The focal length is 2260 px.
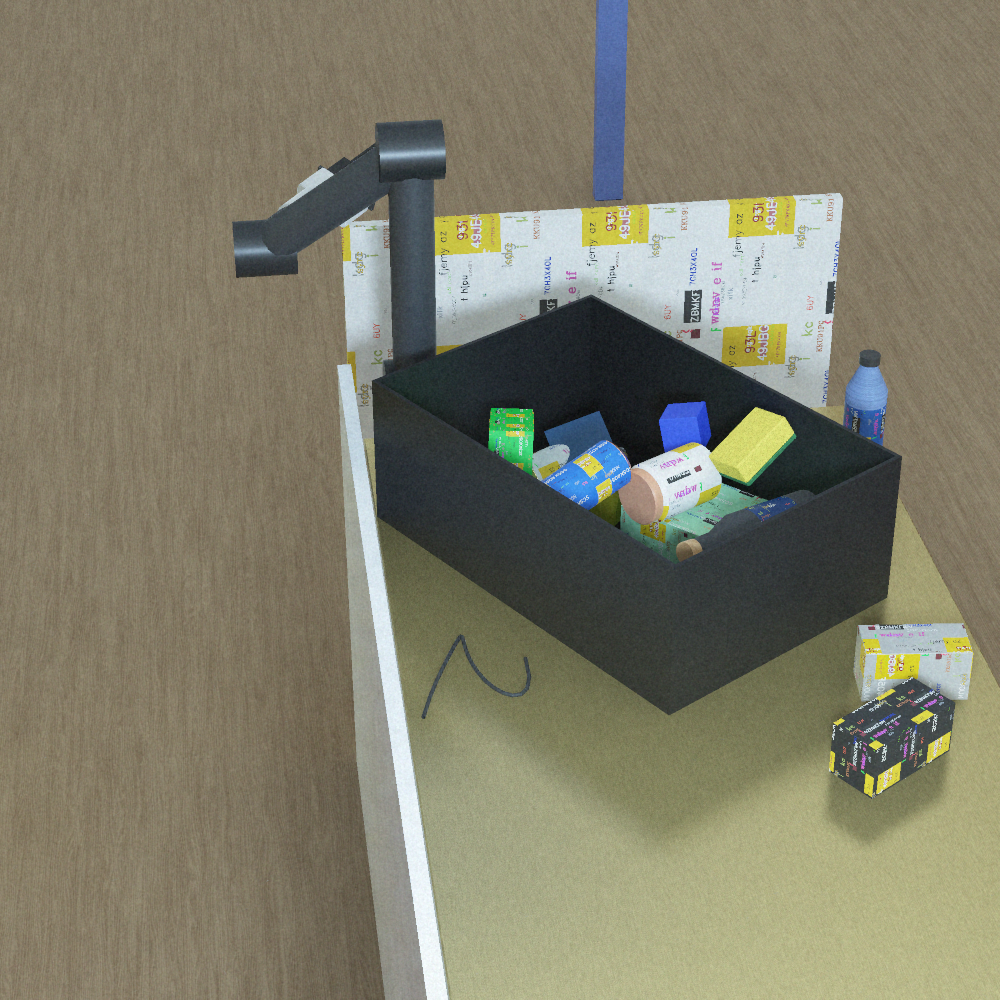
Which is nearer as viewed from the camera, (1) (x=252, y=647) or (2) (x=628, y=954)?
(2) (x=628, y=954)

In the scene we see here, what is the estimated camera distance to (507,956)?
244.5 centimetres

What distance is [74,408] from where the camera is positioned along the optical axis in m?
4.72

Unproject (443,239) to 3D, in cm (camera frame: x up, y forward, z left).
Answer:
(39.3, 341.1, 8.5)

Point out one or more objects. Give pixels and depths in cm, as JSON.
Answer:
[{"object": "bottle", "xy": [866, 398], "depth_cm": 321.2}, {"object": "sponge", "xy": [752, 446], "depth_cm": 295.4}]

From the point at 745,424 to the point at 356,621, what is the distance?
2.216 ft

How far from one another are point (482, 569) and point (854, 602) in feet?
1.62

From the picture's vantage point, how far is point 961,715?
280.1 cm

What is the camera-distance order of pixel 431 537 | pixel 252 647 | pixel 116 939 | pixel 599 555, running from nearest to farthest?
pixel 599 555 → pixel 431 537 → pixel 116 939 → pixel 252 647

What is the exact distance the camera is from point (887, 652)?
109.84 inches

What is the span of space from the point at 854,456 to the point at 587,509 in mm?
359

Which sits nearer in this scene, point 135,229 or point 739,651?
point 739,651

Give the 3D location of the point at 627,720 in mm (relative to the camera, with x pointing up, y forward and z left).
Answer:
(-273, 2796, -158)

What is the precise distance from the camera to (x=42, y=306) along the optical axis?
16.768 ft

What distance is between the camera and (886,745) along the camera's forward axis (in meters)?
2.63

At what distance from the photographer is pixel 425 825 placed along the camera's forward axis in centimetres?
262.9

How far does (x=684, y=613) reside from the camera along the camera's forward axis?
2.74 metres

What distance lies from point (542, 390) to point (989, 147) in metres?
2.91
